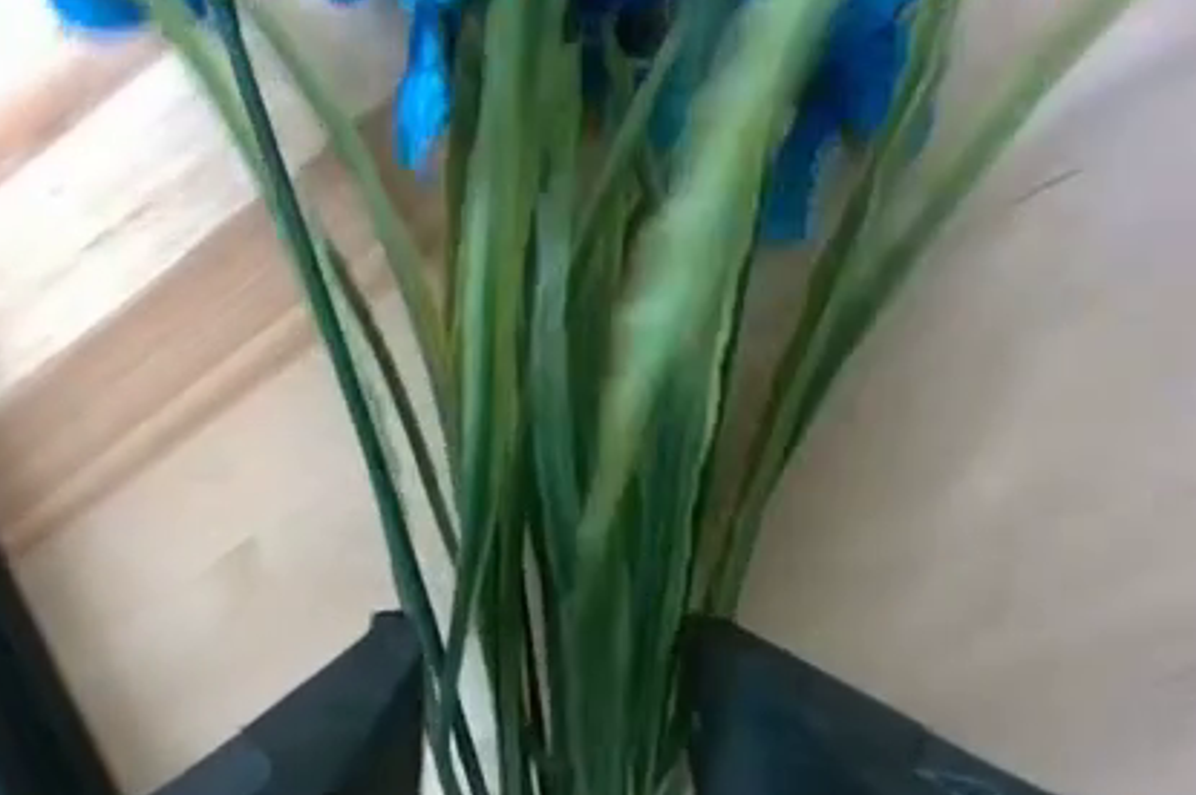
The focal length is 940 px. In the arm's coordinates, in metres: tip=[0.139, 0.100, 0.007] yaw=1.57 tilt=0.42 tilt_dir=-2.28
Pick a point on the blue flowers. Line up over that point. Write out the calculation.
Blue flowers: at (549, 482)
Spot straight below the gripper: (555, 652)
Error right in the picture ≈ 0.001 m
Error up in the picture ≈ 0.020 m
Picture right, in the arm's axes = (cos(yaw), sin(yaw)) = (cos(1.57), sin(1.57)) = (0.001, 1.000)
Picture up, in the arm's axes = (-sin(yaw), cos(yaw)) = (-1.000, 0.001)
Move = error right × picture right + error up × picture up = 0.001 × (0.001, 1.000) + 0.020 × (-1.000, 0.001) = (-0.020, 0.001) m
Target = tip + move = (0.139, 0.100) + (-0.020, 0.001) = (0.119, 0.101) m
Distance to move = √((-0.020)² + 0.001²) = 0.02002 m
Lined up to begin with (within 0.02 m)? 0.02002 ≥ 0.02, so no
